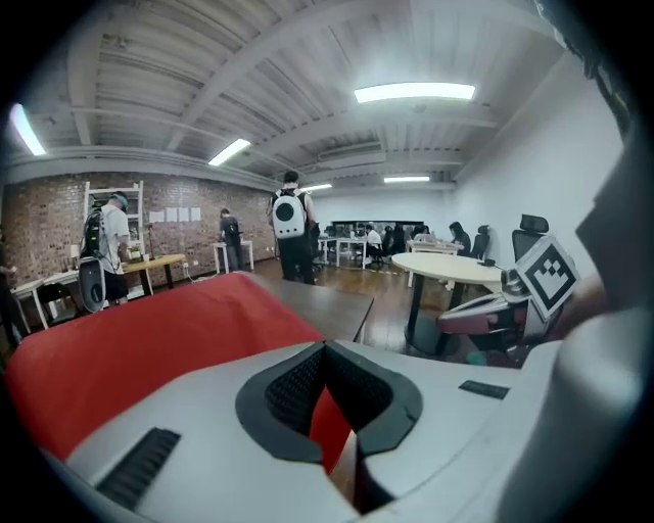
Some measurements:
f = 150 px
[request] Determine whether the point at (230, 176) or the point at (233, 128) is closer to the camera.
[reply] That would be the point at (233, 128).
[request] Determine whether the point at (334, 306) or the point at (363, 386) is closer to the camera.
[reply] That would be the point at (363, 386).
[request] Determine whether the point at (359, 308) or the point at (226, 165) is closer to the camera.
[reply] That would be the point at (359, 308).
